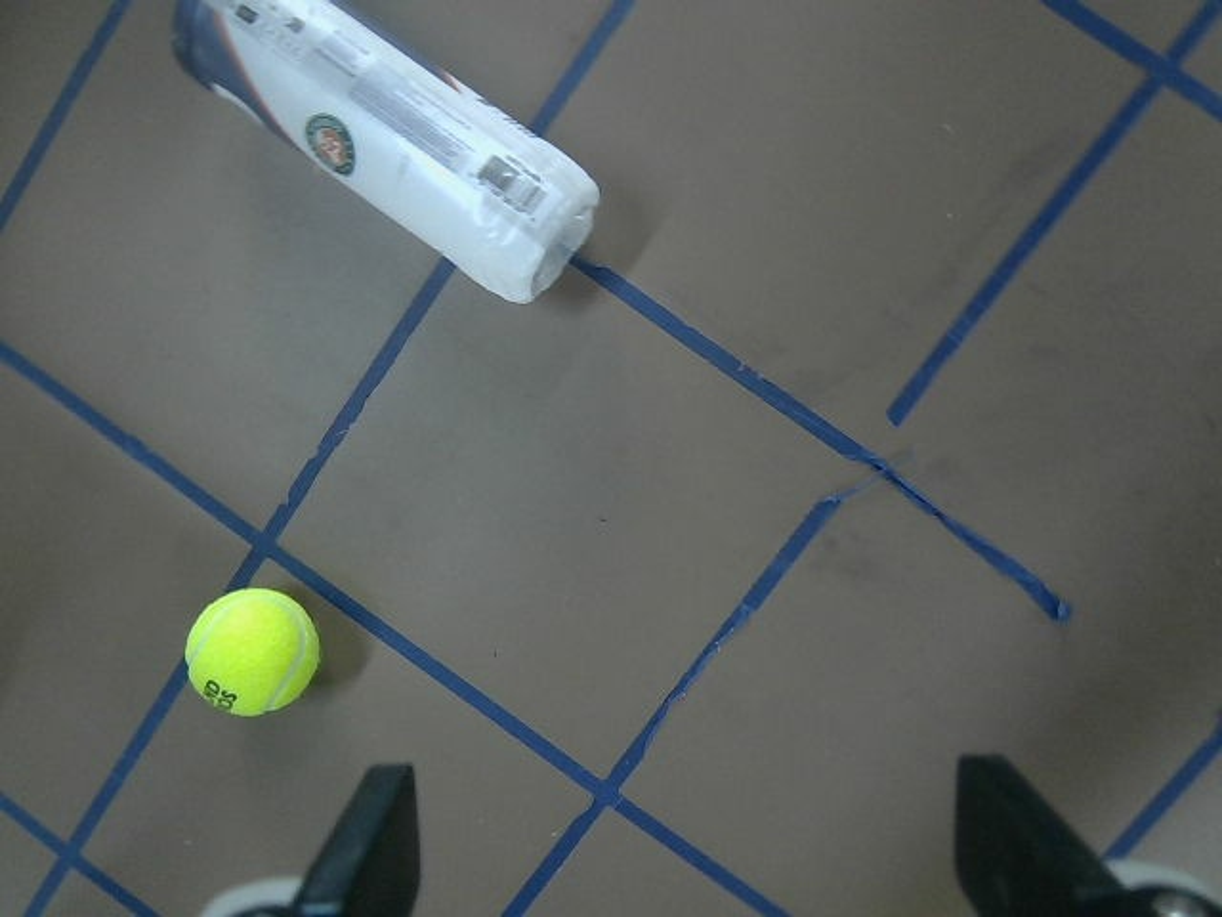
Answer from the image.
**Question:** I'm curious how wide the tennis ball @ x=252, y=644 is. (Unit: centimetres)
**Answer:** 6.6 cm

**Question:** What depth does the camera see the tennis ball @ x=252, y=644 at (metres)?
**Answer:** 0.462 m

